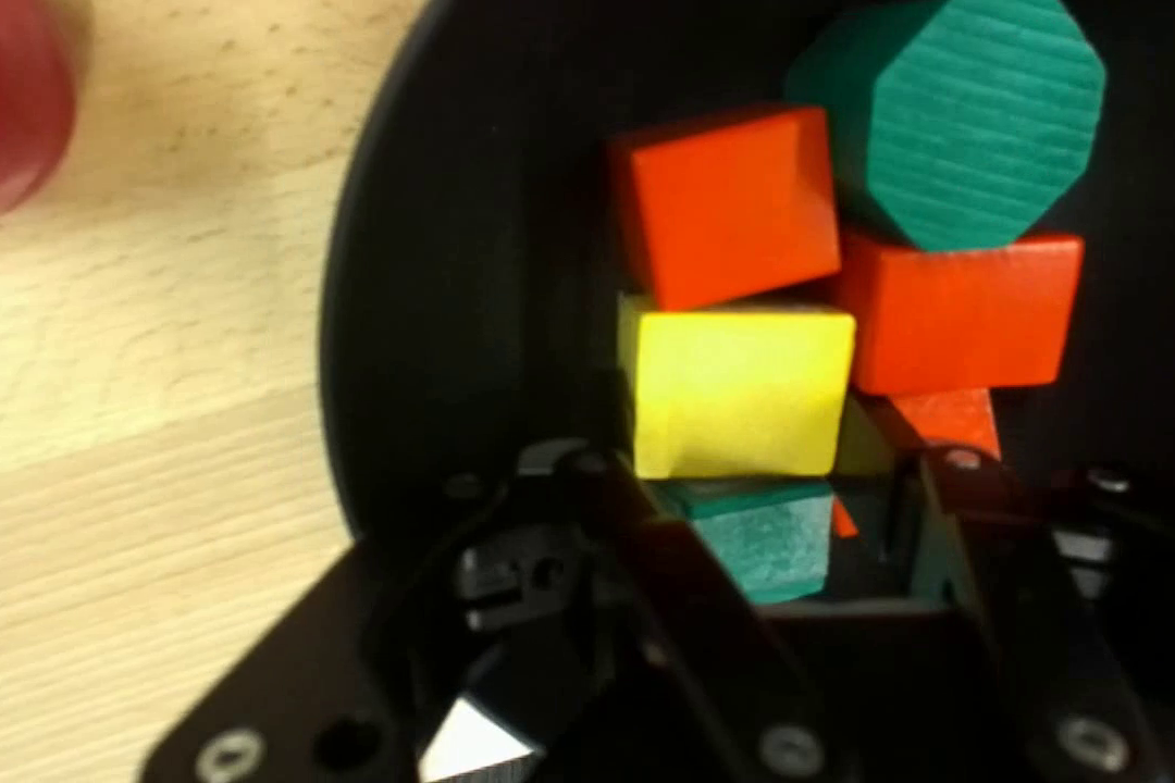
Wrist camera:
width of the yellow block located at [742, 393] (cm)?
3.8 centimeters

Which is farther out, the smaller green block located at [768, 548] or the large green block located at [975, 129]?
the smaller green block

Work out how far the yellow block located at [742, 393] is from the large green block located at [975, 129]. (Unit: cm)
5.3 centimeters

